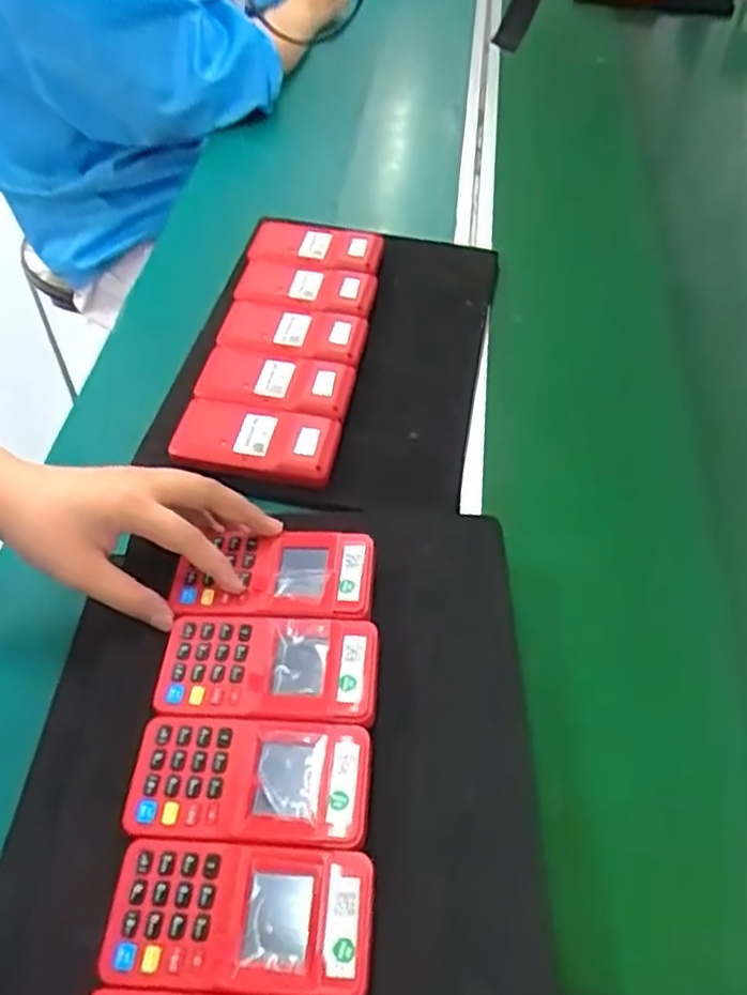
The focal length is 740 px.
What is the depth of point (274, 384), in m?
0.61
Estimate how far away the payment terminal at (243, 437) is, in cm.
58.0
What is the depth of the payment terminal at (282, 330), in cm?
65.6
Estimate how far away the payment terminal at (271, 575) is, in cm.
45.9
